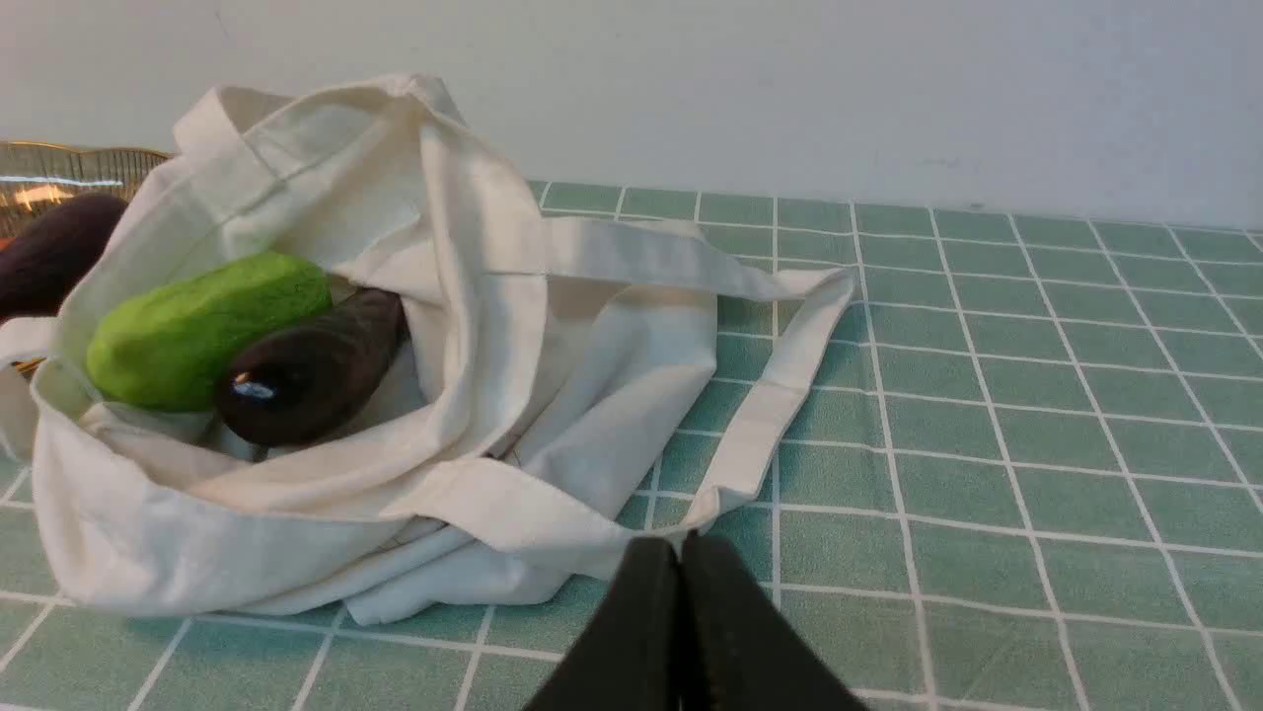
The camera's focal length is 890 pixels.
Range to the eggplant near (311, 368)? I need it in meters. About 0.315 meters
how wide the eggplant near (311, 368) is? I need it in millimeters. About 40 millimeters
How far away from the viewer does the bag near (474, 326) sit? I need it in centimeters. About 32.6 centimeters
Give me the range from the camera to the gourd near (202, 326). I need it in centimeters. About 31.9 centimeters
